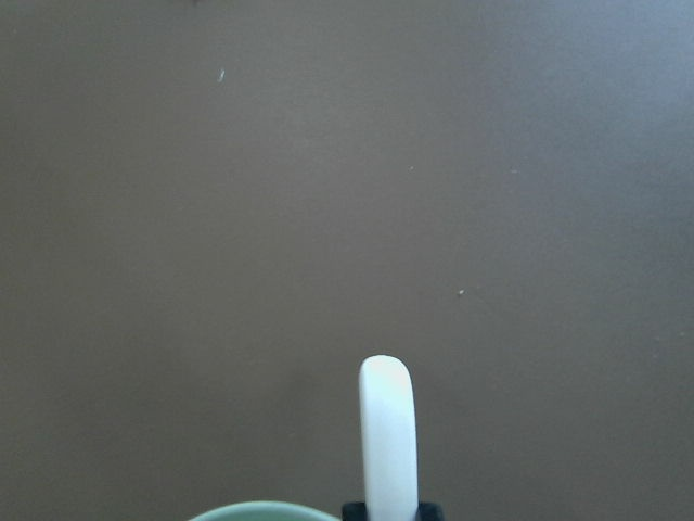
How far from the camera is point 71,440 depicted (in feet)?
0.87

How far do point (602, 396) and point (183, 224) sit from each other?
242mm

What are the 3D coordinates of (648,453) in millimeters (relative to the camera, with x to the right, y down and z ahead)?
(134, 87, 222)

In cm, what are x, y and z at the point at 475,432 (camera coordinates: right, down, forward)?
(6.0, 8.2, 23.6)

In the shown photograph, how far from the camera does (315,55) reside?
0.33 m

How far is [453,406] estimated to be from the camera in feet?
0.79

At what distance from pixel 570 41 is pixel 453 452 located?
0.805 ft

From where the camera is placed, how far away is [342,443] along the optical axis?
24.4 centimetres

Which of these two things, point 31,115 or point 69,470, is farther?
point 31,115

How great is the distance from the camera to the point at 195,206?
302 mm

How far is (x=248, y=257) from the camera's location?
285mm

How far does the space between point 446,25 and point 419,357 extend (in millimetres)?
210

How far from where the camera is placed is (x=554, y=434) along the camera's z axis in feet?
0.76

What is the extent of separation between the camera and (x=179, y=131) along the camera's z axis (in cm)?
32.2

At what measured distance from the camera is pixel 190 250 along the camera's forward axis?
29.3 cm

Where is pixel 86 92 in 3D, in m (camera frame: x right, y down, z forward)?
(-0.181, -0.115, 0.346)

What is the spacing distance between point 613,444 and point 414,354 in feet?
0.32

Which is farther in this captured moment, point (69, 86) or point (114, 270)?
point (69, 86)

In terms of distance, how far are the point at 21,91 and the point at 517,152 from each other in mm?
342

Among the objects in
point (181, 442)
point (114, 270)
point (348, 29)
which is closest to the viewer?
point (181, 442)

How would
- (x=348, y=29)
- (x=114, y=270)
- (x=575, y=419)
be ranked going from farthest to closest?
(x=348, y=29) > (x=114, y=270) > (x=575, y=419)

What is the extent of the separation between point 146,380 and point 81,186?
0.14 m
